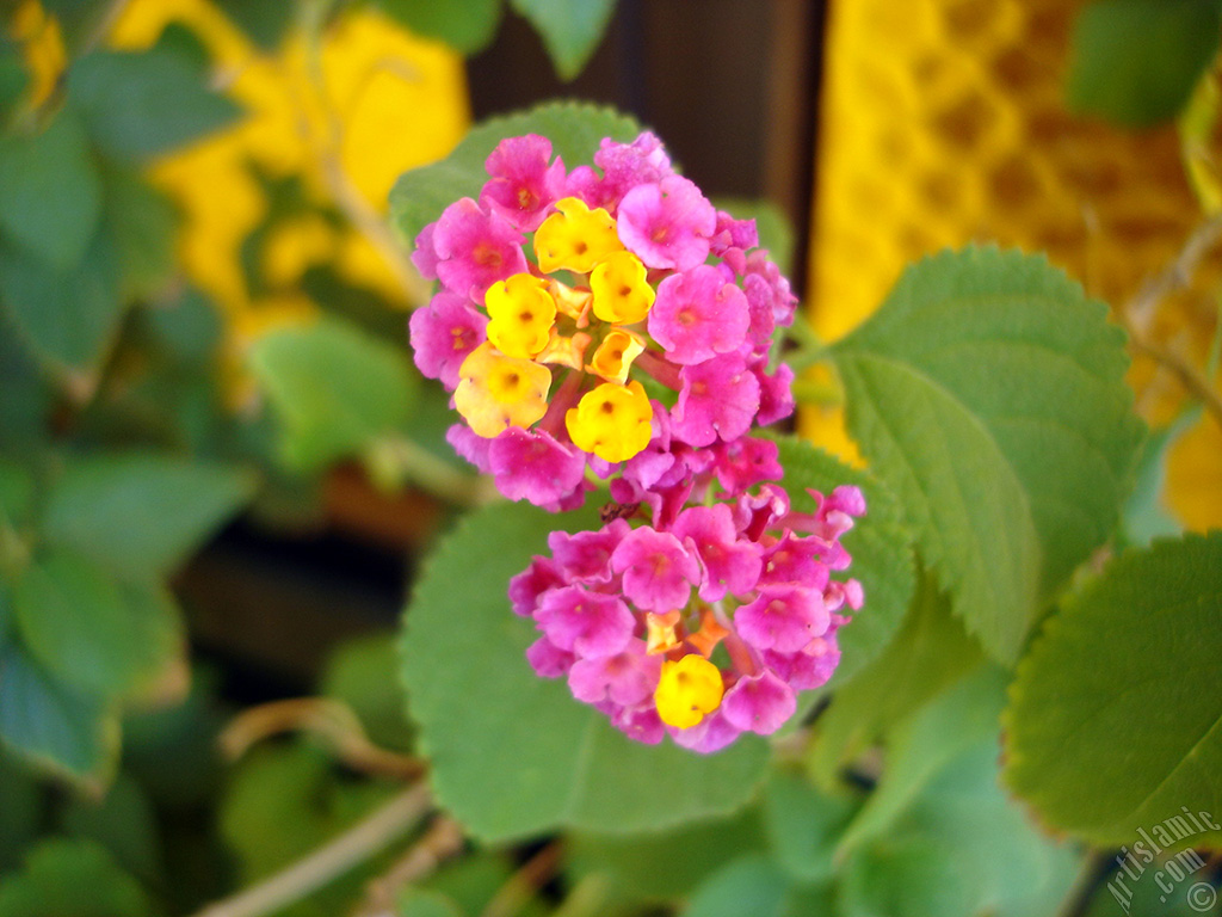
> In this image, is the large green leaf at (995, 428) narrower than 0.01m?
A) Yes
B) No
B
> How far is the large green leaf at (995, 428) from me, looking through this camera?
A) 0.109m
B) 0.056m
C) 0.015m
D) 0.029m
A
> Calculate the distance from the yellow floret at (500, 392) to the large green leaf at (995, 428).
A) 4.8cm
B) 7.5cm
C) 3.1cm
A
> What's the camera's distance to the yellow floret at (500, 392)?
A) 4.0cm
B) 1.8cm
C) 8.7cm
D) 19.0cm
C
